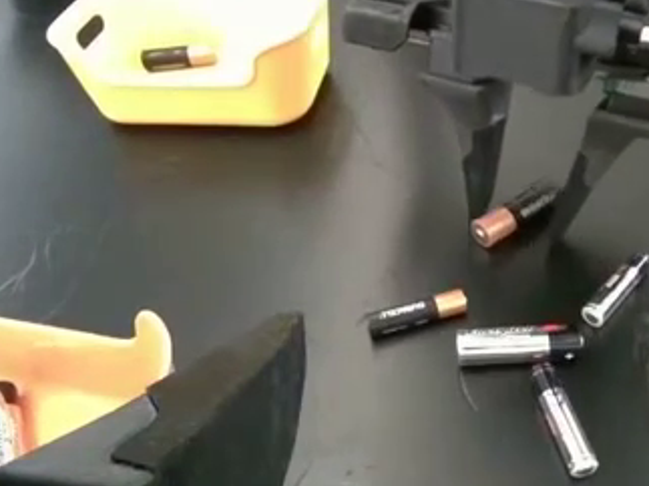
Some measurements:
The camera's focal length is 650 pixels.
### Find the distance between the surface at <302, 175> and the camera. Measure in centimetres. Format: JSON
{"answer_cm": 38.0}

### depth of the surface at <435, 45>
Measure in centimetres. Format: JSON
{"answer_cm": 26.8}

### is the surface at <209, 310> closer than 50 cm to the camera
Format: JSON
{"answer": true}

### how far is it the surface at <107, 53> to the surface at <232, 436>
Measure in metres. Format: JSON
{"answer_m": 0.429}

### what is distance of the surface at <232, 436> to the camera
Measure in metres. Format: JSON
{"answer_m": 0.078}

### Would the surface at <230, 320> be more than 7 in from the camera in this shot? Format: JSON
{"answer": true}

